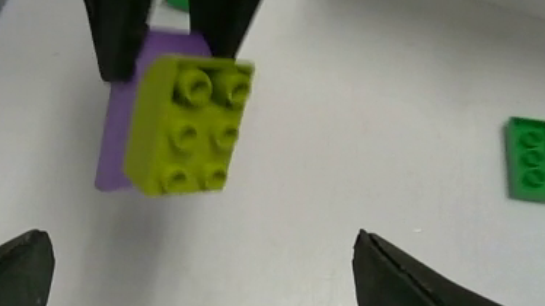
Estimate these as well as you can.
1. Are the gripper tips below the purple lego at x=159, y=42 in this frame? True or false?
true
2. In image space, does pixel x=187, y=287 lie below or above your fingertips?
below
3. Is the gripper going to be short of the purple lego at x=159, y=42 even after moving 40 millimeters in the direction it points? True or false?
true
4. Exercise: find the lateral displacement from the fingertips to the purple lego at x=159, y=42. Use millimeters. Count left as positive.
17
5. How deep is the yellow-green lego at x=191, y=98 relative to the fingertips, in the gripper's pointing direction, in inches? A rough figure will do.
2
